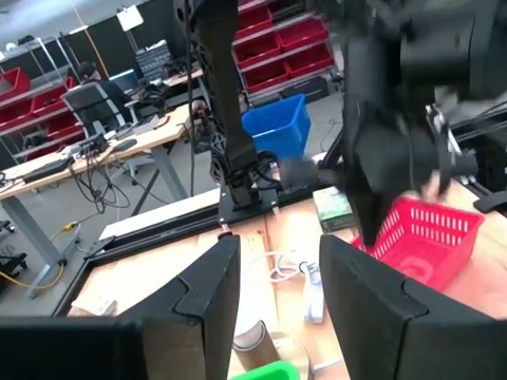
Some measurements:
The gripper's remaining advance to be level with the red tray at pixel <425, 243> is 13 in.
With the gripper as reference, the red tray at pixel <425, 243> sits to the right.
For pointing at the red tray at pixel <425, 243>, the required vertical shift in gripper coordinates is down.
